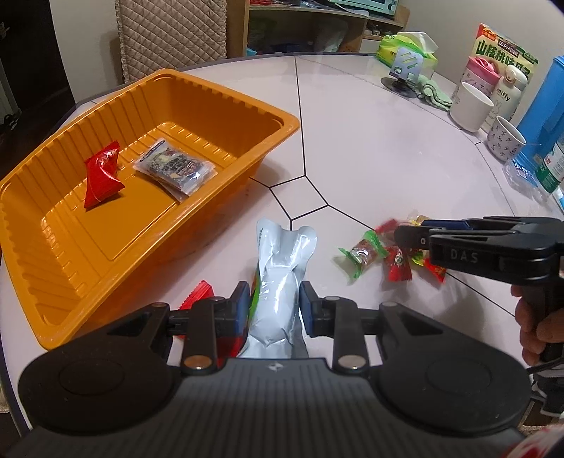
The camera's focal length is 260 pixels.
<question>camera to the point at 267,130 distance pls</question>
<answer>247 millimetres</answer>
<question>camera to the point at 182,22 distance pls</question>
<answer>739 millimetres</answer>
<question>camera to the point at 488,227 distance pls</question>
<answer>170 millimetres</answer>
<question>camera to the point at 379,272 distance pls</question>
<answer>227 millimetres</answer>
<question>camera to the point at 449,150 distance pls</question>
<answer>366 millimetres</answer>
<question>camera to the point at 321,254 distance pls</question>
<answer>233 millimetres</answer>
